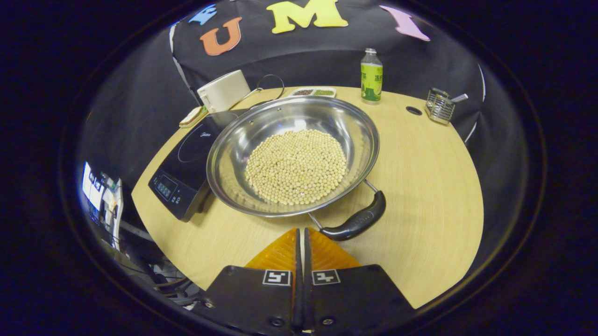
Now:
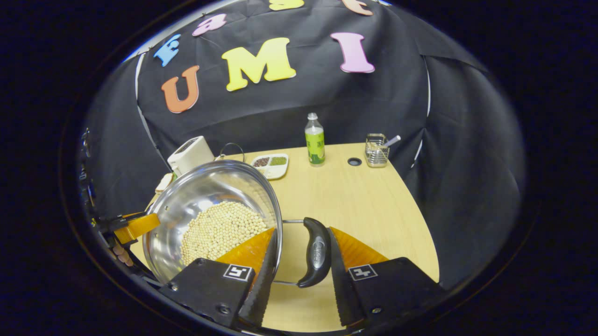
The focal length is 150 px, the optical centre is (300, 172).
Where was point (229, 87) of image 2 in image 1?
[274, 30]
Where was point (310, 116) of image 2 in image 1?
[368, 50]
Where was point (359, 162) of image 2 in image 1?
[418, 113]
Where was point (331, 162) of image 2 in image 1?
[387, 104]
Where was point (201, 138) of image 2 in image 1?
[237, 71]
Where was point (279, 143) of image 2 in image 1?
[327, 86]
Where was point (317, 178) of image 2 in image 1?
[371, 115]
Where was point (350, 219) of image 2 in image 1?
[410, 168]
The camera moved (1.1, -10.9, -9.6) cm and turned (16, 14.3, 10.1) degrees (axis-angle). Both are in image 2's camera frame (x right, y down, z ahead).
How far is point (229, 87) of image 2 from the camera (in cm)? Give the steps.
In image 1: (274, 30)
Lens distortion: too large to triangulate
Estimated depth ≈ 60.1 cm
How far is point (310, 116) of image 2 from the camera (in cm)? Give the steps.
In image 1: (368, 50)
Lens distortion: too large to triangulate
Estimated depth ≈ 45.2 cm
